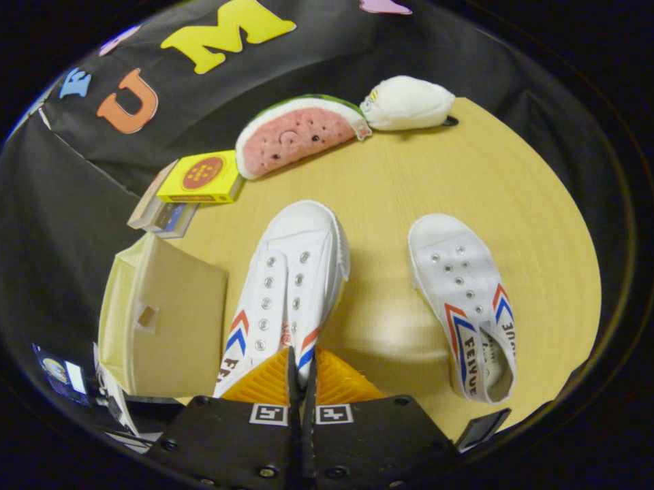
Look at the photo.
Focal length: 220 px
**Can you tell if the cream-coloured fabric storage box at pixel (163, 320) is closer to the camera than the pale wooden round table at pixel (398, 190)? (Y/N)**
Y

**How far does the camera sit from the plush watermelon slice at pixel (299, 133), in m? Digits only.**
0.379

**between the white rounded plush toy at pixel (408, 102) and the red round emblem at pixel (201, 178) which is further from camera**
red round emblem

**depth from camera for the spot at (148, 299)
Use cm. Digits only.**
20.4

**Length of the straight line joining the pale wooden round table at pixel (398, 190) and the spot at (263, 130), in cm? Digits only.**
29.4

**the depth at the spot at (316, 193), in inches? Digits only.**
15.2

